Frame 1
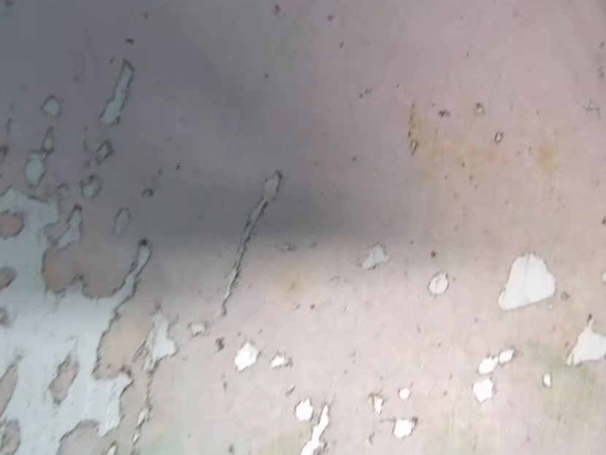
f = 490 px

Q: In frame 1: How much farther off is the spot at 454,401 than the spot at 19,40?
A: 0.9 in.
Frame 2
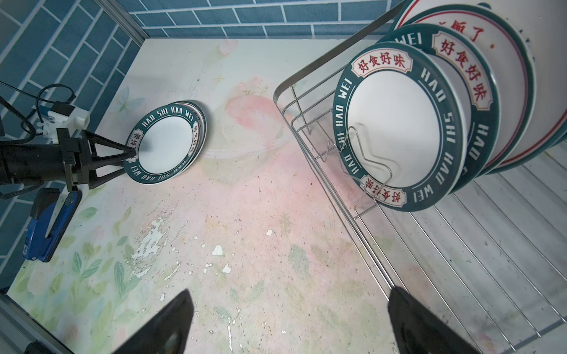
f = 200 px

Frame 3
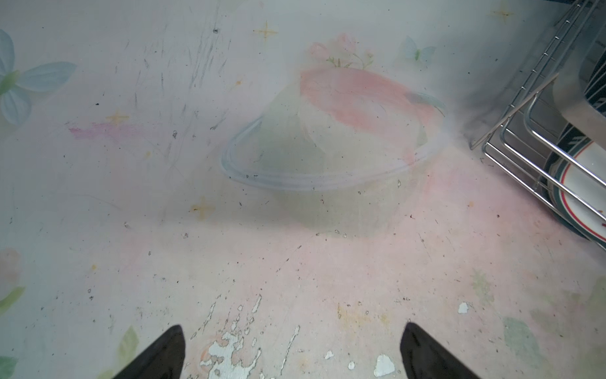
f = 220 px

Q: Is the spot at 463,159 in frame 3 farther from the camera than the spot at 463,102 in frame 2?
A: Yes.
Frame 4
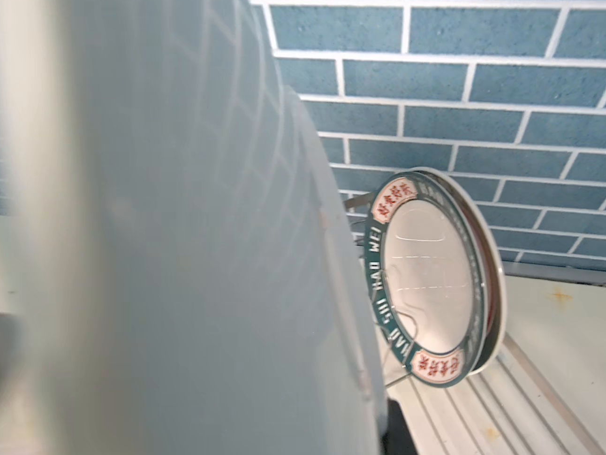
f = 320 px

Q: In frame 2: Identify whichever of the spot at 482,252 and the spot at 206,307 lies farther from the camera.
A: The spot at 206,307.
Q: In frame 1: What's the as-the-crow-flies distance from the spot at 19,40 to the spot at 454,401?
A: 6.3 in.
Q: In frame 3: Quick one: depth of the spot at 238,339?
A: 7.9 in.
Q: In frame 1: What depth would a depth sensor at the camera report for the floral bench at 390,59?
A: 5.6 in.
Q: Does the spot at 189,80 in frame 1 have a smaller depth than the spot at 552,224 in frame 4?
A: Yes.
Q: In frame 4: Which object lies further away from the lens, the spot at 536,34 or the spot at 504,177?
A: The spot at 504,177.
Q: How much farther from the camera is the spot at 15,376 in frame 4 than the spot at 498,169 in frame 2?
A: 9.4 in.
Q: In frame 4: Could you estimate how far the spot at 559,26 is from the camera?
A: 9.1 in.
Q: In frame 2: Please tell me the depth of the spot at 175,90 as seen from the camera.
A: 20.0 in.
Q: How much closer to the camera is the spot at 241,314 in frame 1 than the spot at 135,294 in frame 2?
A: 8.7 in.
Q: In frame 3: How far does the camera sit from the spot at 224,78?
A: 10.5 in.
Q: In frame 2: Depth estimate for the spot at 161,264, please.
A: 14.9 in.
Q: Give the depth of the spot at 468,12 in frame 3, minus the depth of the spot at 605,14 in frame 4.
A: 4.5 in.
